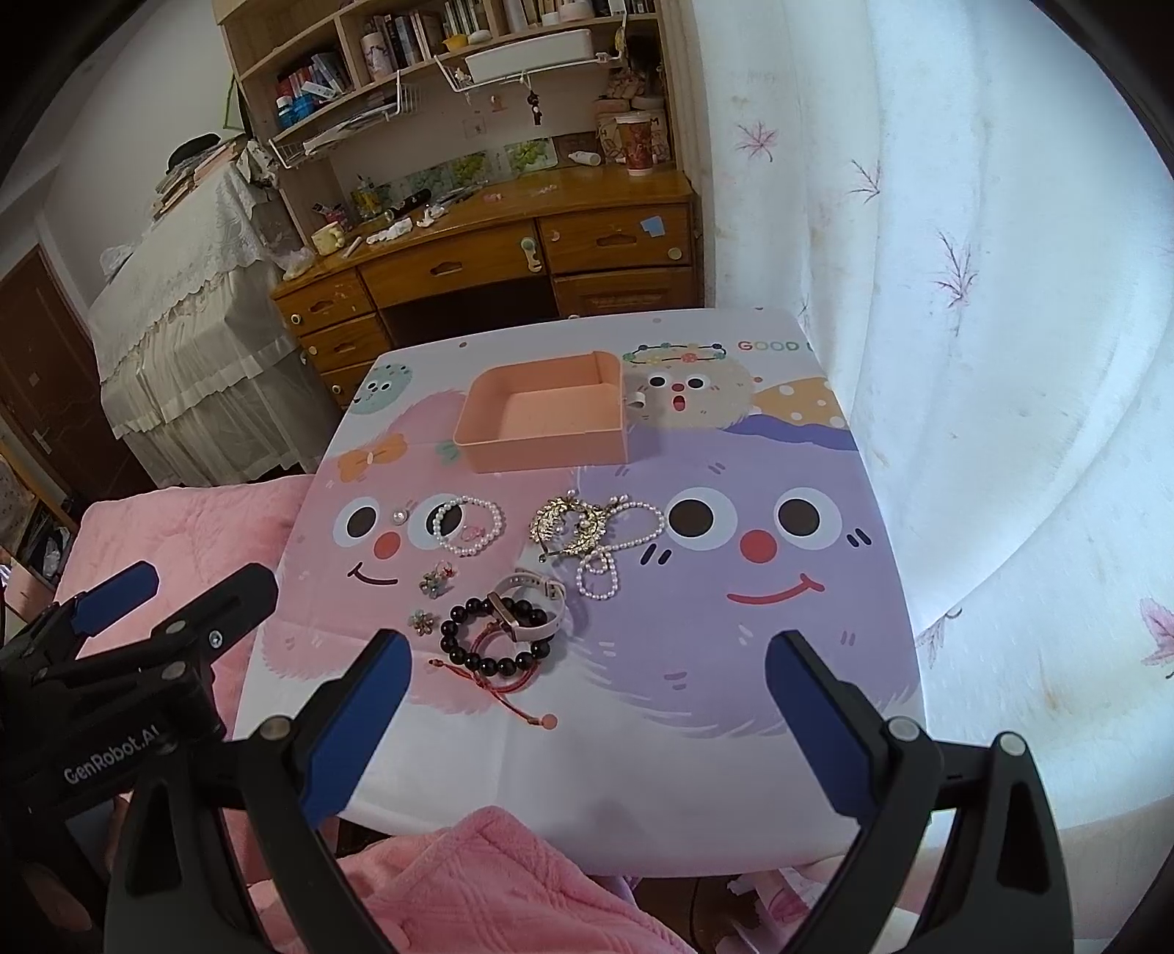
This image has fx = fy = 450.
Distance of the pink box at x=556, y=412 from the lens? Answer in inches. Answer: approx. 20.0 inches
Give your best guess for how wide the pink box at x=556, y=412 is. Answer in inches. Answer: approx. 7.2 inches
